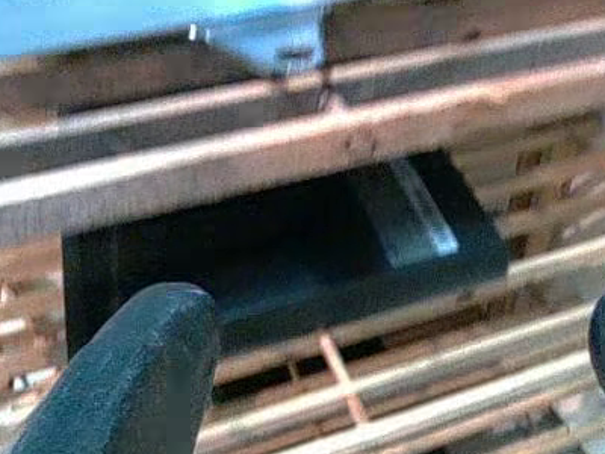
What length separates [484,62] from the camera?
0.21m

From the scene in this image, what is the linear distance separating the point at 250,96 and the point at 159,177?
43 mm

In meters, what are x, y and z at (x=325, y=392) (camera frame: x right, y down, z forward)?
(0.012, 0.086, 0.310)

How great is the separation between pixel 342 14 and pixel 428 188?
163mm

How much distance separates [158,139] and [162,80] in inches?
1.50

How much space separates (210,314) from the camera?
97 mm

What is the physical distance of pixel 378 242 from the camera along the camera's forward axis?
343 millimetres

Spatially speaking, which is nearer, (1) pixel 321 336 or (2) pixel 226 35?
(2) pixel 226 35

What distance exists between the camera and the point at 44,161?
18.8 centimetres

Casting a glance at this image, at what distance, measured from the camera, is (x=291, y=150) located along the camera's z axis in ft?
0.58

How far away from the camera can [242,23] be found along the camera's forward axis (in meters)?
0.22

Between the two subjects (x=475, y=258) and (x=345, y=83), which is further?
(x=475, y=258)

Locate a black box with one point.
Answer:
(285,248)

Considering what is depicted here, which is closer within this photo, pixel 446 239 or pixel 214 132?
pixel 214 132

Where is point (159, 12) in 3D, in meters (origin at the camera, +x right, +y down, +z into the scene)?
(-0.046, -0.070, 0.209)

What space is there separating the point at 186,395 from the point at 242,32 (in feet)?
0.52

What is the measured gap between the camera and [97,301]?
0.33 m

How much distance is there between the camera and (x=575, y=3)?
254 mm
